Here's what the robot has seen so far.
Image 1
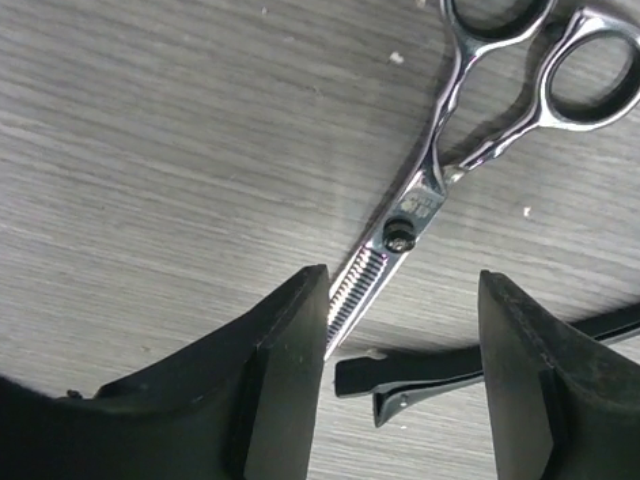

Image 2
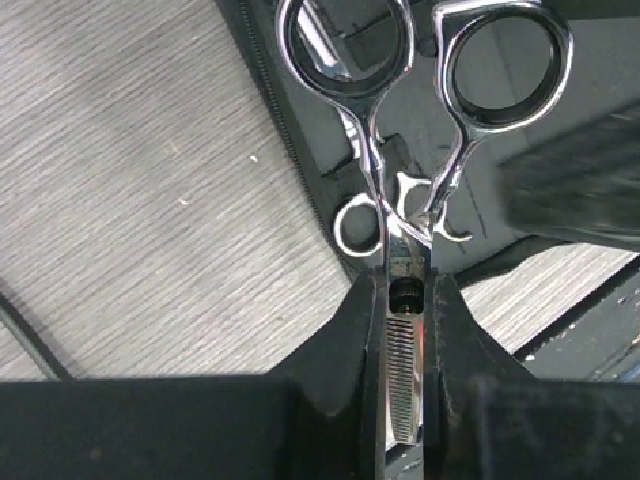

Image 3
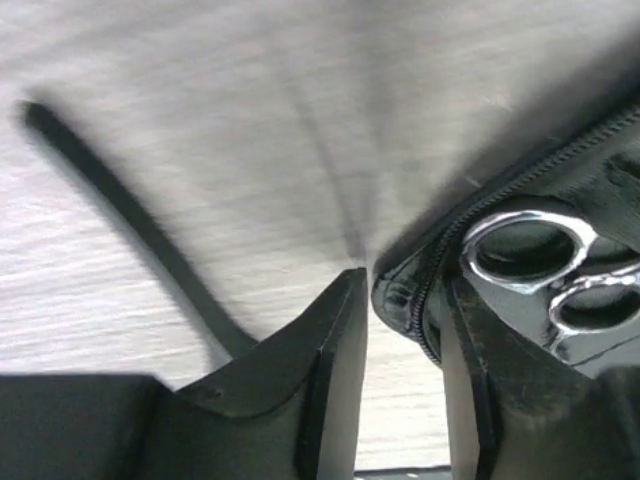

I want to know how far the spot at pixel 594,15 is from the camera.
The depth is 3.5 in.
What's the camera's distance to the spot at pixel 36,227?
It's 6.4 in away.
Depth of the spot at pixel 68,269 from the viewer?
Depth: 7.0 in.
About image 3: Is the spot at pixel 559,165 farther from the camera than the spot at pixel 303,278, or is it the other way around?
The spot at pixel 303,278.
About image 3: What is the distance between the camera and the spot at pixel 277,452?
2.2 in.
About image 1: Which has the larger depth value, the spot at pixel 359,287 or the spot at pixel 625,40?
the spot at pixel 359,287
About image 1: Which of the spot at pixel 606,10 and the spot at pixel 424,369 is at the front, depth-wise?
Pretty sure it's the spot at pixel 606,10.
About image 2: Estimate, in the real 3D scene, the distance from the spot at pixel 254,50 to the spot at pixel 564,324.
Straight line: 8.9 in.
